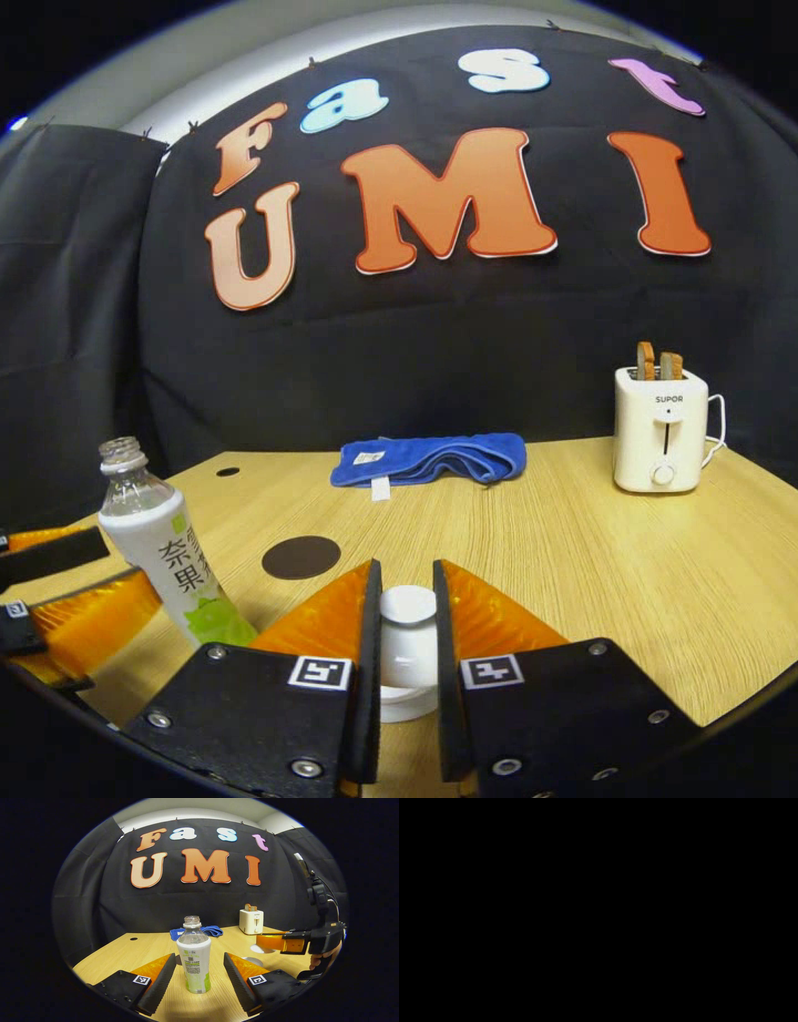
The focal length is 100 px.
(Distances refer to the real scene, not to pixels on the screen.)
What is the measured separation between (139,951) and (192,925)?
411 mm

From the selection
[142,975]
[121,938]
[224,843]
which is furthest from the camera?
[224,843]

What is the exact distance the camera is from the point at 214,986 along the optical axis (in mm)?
185

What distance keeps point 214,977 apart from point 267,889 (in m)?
0.874

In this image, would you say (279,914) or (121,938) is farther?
(279,914)

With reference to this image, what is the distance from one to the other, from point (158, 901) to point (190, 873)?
12.40 inches

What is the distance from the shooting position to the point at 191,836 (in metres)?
0.639

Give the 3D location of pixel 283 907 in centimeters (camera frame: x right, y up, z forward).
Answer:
(81.1, 4.8, 69.7)

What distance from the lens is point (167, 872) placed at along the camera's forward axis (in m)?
0.633

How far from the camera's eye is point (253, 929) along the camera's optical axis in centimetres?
55.7

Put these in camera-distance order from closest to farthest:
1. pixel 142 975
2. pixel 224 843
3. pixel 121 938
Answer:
1. pixel 142 975
2. pixel 121 938
3. pixel 224 843

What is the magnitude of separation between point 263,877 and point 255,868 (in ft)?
0.370

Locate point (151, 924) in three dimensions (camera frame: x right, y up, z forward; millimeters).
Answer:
(-359, -108, 678)

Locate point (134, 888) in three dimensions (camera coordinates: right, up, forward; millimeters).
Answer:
(-485, 194, 617)

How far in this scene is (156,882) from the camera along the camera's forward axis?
2.073 ft

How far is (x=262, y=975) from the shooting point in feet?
0.209

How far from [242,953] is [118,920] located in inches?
35.51

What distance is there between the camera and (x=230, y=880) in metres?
0.686

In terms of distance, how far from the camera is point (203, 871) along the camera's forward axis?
649mm

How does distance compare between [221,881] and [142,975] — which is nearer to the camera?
[142,975]

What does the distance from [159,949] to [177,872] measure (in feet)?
1.852

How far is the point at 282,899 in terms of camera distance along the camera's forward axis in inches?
28.99
